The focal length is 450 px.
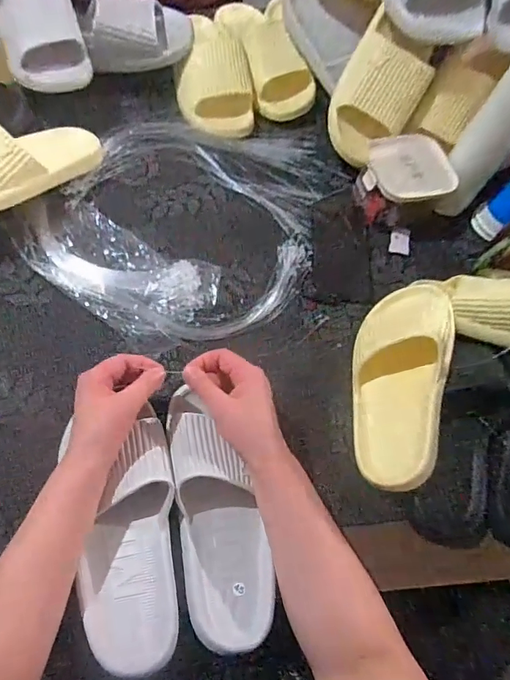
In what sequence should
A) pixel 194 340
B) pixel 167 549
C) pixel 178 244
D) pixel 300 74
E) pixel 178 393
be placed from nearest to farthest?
pixel 167 549, pixel 178 393, pixel 194 340, pixel 178 244, pixel 300 74

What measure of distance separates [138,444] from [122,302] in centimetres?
20.4

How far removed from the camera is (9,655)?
0.899 ft

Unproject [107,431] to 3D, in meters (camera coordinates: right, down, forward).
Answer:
(-0.139, 0.088, 0.403)

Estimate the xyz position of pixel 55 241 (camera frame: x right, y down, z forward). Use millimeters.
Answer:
(-264, -122, 599)

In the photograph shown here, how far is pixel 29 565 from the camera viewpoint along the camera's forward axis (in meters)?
0.314

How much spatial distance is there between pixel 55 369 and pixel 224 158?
41.9 cm

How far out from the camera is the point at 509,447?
1.815 ft

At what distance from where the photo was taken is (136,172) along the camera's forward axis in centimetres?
69.8

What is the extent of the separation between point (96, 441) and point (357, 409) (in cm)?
30.4

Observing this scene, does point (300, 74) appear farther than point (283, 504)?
Yes

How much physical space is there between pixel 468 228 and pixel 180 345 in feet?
1.572

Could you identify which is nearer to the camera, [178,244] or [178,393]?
[178,393]

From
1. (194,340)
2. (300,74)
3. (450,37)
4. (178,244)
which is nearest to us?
(194,340)

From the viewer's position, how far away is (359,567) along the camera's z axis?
41.1 cm

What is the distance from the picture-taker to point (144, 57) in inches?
29.72

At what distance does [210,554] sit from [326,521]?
11.8 cm

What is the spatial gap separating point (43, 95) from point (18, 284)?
1.025ft

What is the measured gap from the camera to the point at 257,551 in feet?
1.394

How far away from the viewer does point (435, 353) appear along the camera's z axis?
0.518 metres

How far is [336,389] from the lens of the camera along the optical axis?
57.6 centimetres

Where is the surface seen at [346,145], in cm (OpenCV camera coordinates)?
(11.4, -25.1, 73.9)

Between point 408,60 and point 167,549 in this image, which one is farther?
point 408,60
